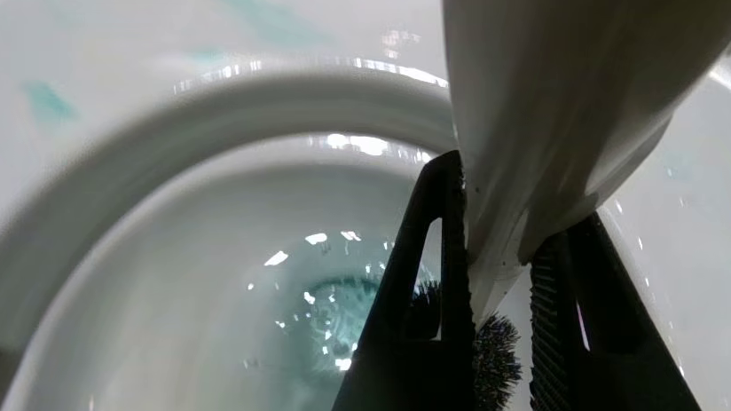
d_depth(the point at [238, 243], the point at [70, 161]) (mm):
103
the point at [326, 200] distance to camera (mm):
336
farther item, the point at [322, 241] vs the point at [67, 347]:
point at [322, 241]
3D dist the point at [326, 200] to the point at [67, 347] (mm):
147
